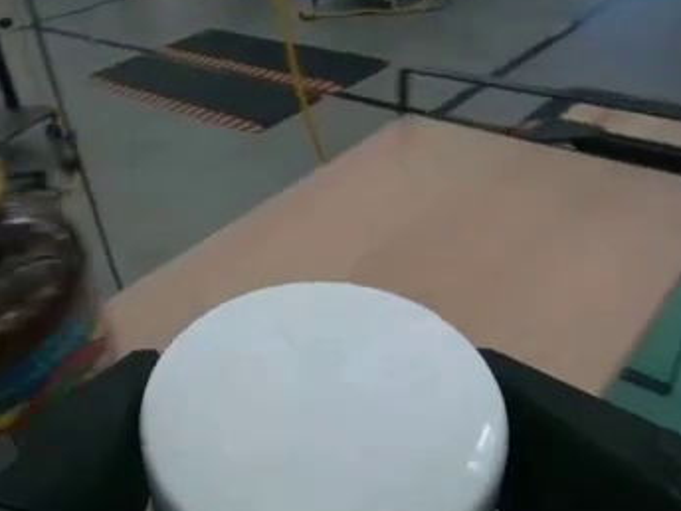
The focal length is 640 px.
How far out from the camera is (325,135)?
2.726 meters

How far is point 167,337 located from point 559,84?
3.037 metres

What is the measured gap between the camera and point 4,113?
9.119 feet

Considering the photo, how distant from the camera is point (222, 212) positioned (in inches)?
87.40

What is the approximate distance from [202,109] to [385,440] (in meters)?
3.063

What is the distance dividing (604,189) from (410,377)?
0.301 m

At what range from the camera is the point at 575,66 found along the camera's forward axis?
3148mm

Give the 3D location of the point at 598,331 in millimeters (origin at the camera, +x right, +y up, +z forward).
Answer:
(98, -30, 260)

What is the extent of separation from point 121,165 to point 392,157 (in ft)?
7.846

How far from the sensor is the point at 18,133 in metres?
2.647

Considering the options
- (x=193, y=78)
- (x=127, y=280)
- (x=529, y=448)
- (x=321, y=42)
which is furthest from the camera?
(x=321, y=42)

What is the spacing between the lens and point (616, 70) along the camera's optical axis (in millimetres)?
3091

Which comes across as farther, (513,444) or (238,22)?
(238,22)

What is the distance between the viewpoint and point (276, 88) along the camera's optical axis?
3.135 m

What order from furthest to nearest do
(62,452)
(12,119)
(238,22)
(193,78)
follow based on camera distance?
(238,22), (193,78), (12,119), (62,452)

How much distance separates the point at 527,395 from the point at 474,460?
0.016 metres

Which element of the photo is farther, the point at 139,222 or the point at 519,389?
the point at 139,222

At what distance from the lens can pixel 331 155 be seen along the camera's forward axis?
2557 millimetres

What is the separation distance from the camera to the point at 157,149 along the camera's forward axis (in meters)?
2.674

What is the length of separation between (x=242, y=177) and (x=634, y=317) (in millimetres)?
2233

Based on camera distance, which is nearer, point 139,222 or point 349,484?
point 349,484

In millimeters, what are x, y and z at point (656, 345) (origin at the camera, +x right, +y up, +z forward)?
(211, -61, 460)

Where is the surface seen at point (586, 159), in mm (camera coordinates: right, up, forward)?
(137, 54, 382)
